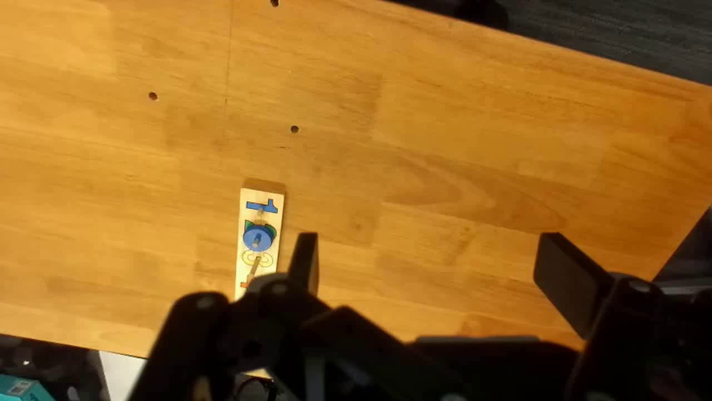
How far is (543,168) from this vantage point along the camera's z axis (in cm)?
48.2

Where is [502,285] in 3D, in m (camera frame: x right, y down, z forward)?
(0.203, 0.116, 0.568)

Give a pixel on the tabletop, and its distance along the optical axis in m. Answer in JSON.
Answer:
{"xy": [295, 129], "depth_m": 0.470}

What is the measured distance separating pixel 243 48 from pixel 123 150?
7.86 inches

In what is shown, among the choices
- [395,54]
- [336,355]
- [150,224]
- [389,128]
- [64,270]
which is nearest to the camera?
[336,355]

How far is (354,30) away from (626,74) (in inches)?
11.36

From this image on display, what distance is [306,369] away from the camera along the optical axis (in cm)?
9.6

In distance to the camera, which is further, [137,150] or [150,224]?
[150,224]

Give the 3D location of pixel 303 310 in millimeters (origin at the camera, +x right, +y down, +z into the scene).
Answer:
(-13, 28, 104)

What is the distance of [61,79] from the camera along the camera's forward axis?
45.2 centimetres

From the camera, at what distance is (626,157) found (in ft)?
1.55

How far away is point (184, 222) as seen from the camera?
538 mm

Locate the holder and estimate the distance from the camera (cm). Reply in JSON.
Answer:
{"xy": [279, 223], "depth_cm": 52.1}

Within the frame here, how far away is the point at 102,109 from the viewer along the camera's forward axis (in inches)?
18.37

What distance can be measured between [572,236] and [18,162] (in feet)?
2.31

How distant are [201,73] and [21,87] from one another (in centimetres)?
20.7

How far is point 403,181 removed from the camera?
1.626 ft

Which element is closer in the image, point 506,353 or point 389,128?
point 506,353

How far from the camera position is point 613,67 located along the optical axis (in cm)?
42.6
